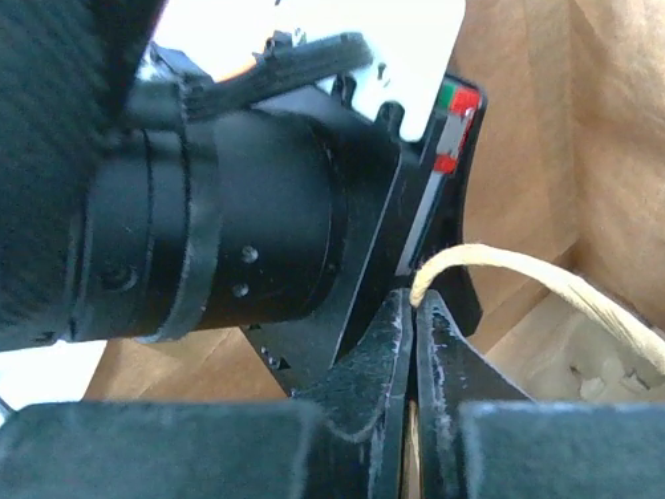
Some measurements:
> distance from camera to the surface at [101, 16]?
It's roughly 62 mm from the lens.
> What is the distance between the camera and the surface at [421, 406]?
Depth: 77 mm.
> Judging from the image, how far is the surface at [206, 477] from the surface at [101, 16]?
Roughly 49 mm.
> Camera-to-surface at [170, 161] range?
That's 113 mm.
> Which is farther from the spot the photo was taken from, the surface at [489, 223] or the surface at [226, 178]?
That's the surface at [489, 223].
